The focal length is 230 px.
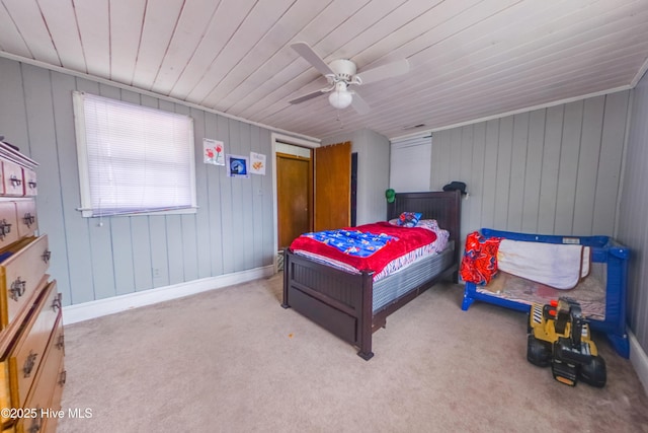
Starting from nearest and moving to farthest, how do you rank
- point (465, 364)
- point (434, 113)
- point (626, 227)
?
point (465, 364) < point (626, 227) < point (434, 113)

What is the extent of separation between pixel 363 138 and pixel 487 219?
2.06m

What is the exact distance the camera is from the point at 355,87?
7.58ft

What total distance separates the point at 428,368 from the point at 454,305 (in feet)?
4.14

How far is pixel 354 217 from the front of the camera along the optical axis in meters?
3.79

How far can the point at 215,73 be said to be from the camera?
6.96ft

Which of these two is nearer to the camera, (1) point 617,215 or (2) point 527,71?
(2) point 527,71

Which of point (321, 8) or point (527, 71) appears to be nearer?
point (321, 8)

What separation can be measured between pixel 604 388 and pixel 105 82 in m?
4.76

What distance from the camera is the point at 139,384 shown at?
5.10 feet

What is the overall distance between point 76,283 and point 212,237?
1316 mm

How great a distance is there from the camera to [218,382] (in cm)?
158

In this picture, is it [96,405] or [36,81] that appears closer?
[96,405]

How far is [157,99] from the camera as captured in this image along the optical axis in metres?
2.63

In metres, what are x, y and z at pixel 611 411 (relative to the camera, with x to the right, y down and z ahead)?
(1.69, 1.14, 1.37)

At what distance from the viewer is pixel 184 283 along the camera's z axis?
9.65 ft

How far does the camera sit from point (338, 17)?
4.66 feet

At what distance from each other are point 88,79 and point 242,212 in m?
2.03

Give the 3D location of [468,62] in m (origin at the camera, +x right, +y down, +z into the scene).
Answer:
(1.15, -1.23, 1.85)

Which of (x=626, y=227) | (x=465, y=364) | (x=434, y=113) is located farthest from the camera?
(x=434, y=113)

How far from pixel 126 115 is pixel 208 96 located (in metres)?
0.84

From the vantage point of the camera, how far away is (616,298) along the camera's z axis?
1.84 m

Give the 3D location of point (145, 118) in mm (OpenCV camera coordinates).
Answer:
(-1971, -1083, 2566)
